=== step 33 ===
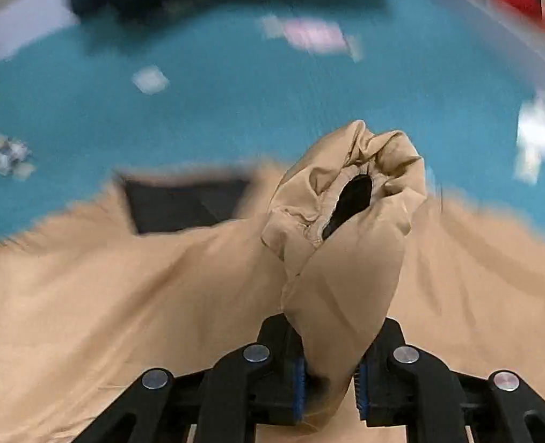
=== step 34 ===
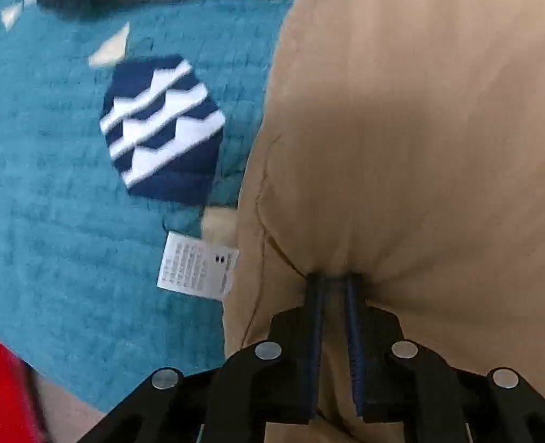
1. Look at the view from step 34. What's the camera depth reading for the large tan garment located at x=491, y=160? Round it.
11cm
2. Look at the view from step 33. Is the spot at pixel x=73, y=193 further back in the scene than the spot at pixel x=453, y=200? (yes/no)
Yes
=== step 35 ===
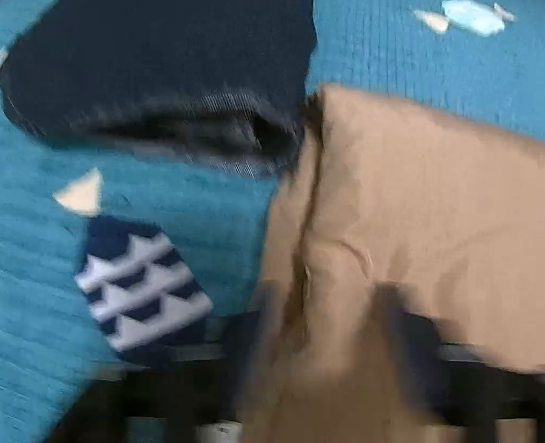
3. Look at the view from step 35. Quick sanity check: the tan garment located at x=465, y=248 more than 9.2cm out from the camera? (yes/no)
Yes
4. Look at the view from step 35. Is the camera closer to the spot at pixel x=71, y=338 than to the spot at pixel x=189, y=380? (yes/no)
No
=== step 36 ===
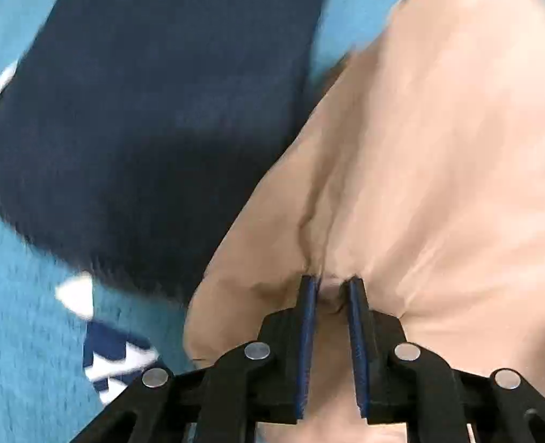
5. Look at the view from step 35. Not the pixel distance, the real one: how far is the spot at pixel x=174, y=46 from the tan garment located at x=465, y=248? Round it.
19cm
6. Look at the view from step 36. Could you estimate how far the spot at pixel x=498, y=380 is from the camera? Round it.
6cm
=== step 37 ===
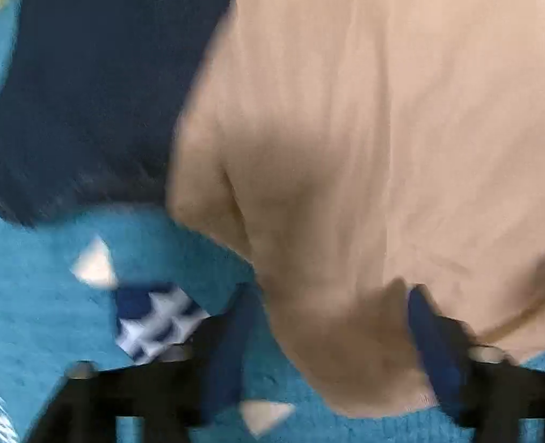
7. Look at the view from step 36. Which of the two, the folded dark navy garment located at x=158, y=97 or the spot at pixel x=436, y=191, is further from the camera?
The folded dark navy garment located at x=158, y=97
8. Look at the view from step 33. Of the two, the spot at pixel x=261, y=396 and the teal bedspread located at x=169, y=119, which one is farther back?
The teal bedspread located at x=169, y=119
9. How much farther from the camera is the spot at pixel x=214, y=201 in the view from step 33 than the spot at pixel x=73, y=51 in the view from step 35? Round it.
11cm
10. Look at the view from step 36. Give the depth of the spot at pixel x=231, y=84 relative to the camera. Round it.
19cm
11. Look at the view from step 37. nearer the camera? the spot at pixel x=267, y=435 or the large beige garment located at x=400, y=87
The large beige garment located at x=400, y=87
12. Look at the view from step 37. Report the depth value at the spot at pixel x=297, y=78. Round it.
14cm
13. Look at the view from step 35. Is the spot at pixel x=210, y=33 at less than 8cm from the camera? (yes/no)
No
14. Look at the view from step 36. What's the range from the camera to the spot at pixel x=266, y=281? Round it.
13cm
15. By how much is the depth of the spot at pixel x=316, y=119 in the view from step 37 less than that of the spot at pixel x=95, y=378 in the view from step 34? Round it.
3cm
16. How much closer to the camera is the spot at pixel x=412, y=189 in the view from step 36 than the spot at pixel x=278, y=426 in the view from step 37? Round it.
6cm
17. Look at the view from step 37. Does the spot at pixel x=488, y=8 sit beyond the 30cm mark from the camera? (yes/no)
No
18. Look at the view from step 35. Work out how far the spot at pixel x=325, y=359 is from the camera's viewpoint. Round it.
13cm
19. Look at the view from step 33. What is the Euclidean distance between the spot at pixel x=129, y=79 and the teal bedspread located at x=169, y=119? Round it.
14cm
